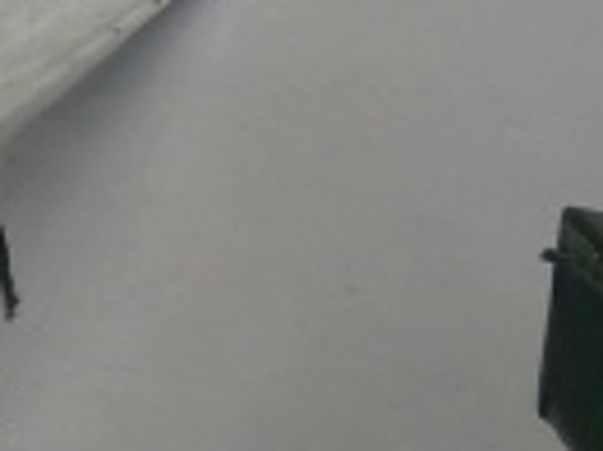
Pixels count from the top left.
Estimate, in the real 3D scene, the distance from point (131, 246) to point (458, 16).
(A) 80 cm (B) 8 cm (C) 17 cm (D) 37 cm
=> B
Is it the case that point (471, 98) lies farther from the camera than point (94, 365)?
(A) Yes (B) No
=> A
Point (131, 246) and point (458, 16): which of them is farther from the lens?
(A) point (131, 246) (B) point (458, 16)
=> B
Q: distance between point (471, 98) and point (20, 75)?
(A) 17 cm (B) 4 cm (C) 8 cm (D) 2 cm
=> C
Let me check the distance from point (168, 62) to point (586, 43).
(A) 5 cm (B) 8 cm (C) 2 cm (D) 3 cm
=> B
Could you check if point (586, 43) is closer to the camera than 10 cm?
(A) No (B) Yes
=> A
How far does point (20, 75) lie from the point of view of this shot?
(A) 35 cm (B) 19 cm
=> B
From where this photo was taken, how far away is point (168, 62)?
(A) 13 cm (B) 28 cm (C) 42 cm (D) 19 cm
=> D
